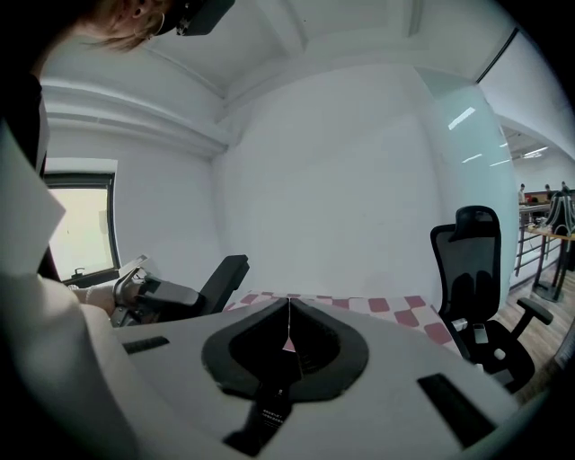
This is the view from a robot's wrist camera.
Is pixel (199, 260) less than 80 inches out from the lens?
Yes

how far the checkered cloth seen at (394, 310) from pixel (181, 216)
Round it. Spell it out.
Sixty-four inches

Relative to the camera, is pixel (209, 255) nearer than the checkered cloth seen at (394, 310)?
No

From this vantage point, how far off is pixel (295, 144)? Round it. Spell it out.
Forty inches

